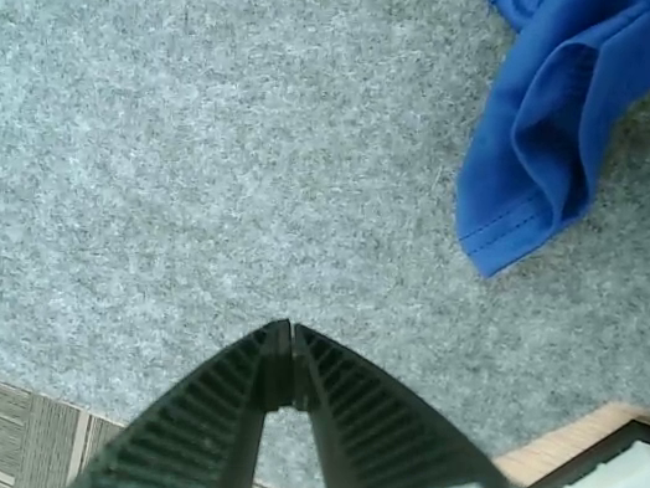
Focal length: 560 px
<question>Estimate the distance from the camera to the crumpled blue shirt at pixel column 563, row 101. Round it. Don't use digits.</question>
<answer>sixteen centimetres</answer>
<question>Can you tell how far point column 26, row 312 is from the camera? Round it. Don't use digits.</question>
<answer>twenty-five centimetres</answer>
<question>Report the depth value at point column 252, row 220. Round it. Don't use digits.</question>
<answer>twenty-two centimetres</answer>
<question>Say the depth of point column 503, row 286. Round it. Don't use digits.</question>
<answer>twenty-one centimetres</answer>
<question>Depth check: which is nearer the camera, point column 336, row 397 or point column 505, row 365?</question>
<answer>point column 336, row 397</answer>
